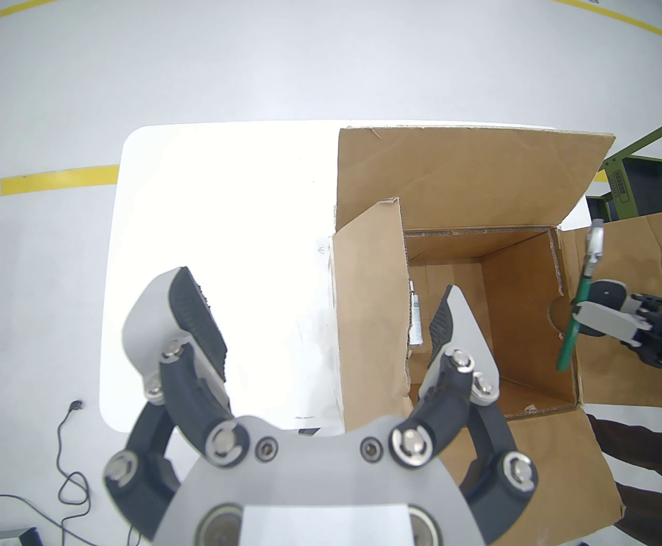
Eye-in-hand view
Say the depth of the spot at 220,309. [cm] 44.8 centimetres
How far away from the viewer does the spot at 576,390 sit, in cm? 29.0 centimetres
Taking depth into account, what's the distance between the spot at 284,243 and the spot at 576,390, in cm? 48.4 centimetres
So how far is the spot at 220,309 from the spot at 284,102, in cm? 46.2 centimetres
